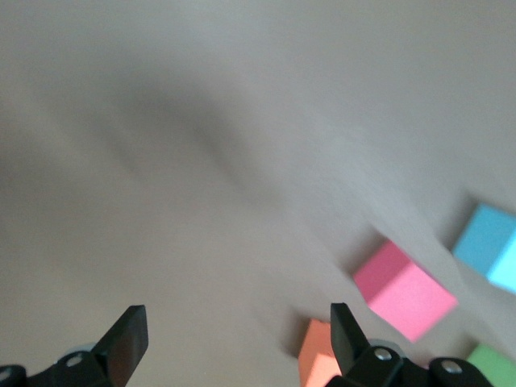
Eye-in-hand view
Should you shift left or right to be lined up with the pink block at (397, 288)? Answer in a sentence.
To line up with the pink block at (397, 288), the gripper must shift right.
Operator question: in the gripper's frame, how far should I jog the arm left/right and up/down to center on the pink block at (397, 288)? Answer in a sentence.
Aligning the claw with the pink block at (397, 288) in the gripper frame takes 14.1 cm right and 4.3 cm down.
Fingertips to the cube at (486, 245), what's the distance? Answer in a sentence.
From the fingertips, the distance to the cube at (486, 245) comes to 26.6 cm.
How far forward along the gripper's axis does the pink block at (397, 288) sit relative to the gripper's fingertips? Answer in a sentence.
Along the gripper's pointing direction, the pink block at (397, 288) lies ahead of the fingertips by 12.3 cm.
